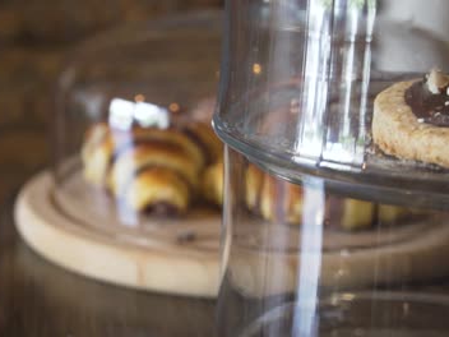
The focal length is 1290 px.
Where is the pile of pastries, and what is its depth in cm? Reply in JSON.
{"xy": [199, 179], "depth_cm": 101.1}
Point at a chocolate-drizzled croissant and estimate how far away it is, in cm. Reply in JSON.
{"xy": [334, 207], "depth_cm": 82.9}
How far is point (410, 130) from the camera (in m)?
0.650
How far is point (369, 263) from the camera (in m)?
0.793
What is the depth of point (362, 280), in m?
0.774
